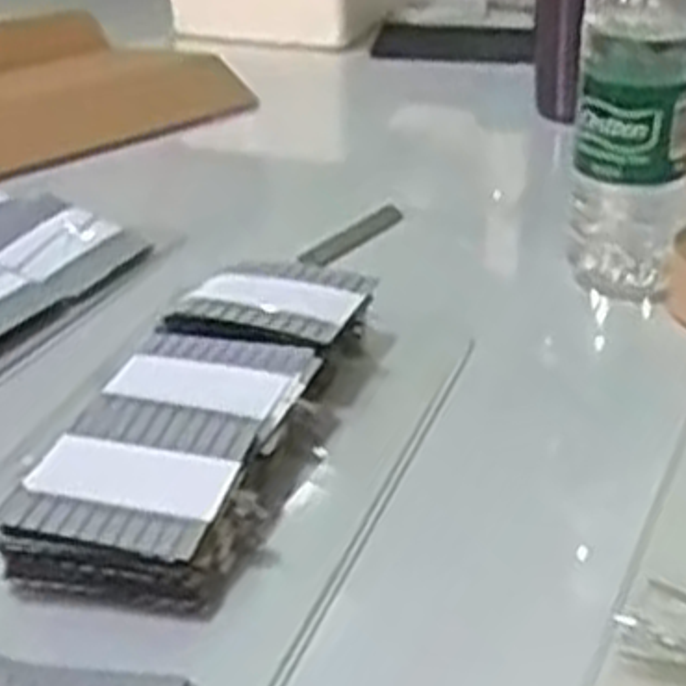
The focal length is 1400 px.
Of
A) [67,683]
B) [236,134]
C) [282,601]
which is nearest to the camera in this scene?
[67,683]

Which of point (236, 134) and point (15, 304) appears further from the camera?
point (236, 134)

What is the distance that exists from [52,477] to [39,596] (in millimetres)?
50

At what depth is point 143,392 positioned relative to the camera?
2.077ft

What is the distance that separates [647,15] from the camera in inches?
27.84

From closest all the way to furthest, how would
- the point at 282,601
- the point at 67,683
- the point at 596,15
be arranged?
1. the point at 67,683
2. the point at 282,601
3. the point at 596,15

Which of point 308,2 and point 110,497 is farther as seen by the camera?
point 308,2

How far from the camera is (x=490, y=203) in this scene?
4.568 ft

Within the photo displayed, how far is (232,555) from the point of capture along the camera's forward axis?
1.819 ft

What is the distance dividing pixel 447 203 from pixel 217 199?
1.101 ft

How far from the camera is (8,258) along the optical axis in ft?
2.520

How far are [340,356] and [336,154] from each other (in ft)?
1.730

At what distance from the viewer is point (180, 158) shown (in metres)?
1.048

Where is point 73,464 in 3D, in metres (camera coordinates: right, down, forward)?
(-0.109, 0.050, 0.575)

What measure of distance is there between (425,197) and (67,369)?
0.667 metres

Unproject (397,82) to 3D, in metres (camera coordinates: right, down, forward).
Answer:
(0.047, -0.221, 1.213)

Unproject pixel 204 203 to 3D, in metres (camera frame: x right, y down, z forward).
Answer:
(-0.103, -0.104, 1.069)

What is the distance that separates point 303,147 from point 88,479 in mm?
637

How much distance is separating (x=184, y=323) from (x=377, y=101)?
22.55 inches

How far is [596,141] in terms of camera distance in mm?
734

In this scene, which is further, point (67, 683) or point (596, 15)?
point (596, 15)

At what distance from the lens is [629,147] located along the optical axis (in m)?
0.726

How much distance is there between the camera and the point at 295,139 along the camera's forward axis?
115.2 cm
